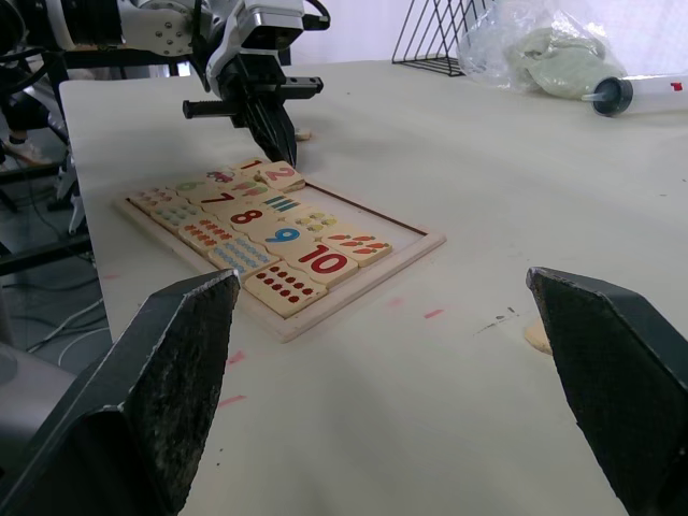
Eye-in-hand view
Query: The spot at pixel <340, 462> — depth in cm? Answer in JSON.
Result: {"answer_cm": 13.9}
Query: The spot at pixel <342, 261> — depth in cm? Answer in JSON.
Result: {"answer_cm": 23.4}
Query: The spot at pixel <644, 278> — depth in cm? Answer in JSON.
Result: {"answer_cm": 22.7}
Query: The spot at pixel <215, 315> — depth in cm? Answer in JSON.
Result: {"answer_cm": 8.6}
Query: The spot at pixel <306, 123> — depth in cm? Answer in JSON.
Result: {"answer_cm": 48.9}
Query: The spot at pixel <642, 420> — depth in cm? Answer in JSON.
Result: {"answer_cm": 6.4}
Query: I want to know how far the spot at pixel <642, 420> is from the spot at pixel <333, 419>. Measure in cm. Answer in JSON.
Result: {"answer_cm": 10.8}
